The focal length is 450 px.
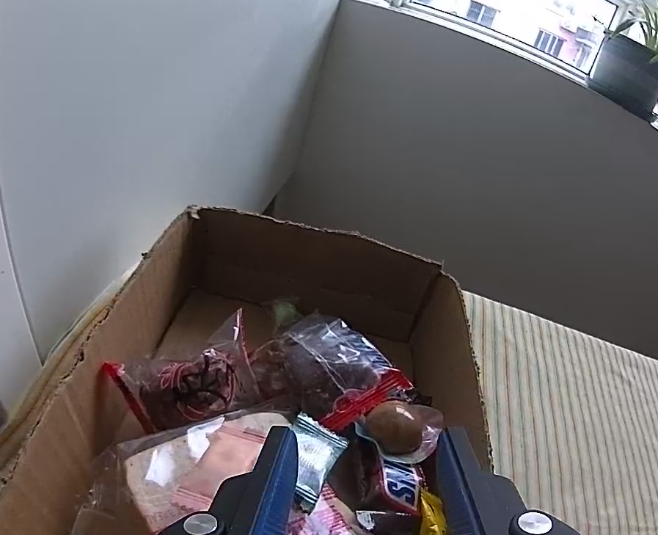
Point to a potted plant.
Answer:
(640,59)

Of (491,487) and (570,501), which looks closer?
(491,487)

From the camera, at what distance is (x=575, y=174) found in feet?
2.203

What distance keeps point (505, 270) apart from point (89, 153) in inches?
29.30

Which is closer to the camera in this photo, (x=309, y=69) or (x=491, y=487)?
(x=491, y=487)

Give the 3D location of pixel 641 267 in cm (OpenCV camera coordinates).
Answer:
(59.8, -1.7, 72.1)

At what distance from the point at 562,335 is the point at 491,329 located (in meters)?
0.080

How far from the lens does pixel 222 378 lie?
0.629ft

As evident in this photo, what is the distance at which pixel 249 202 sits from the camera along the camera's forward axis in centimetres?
56.2

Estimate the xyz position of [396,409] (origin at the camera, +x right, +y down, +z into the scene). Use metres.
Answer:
(0.030, 0.063, 0.193)

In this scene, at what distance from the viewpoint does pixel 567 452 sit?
246 millimetres

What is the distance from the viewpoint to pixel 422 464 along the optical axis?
187 mm

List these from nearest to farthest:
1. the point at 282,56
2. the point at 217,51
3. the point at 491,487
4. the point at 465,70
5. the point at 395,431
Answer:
the point at 491,487, the point at 395,431, the point at 217,51, the point at 282,56, the point at 465,70

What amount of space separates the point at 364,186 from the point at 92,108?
60.7 cm

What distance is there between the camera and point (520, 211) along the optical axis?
0.729 meters

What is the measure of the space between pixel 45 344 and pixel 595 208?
799 millimetres

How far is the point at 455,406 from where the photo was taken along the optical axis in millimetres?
204

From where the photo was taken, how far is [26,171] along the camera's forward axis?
0.516ft
